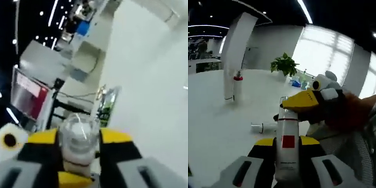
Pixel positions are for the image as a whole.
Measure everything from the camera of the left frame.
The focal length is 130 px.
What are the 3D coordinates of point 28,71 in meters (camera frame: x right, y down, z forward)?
(-2.433, -0.782, 4.458)

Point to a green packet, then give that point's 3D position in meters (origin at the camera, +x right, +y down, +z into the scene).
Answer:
(108, 102), at (0.051, 0.031, 0.472)

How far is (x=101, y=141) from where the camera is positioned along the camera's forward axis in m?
0.098

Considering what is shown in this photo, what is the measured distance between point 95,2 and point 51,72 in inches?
112.91

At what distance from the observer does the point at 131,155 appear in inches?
3.13

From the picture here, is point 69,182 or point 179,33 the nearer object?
point 69,182

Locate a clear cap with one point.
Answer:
(78, 141)

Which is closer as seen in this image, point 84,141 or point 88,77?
point 84,141

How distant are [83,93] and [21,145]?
2.028 meters

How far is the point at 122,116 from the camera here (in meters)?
0.361

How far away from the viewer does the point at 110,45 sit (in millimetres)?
741

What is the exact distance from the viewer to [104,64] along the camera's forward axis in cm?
69.7

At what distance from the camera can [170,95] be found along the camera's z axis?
0.754 feet

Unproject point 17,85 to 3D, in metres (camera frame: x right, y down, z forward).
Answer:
(-0.418, -0.035, 0.652)

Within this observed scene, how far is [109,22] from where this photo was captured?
96.48 inches

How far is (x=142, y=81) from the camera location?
0.336 metres

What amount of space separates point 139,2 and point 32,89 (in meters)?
0.623

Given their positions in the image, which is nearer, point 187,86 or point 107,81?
point 187,86

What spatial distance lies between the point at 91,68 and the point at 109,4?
1910 mm
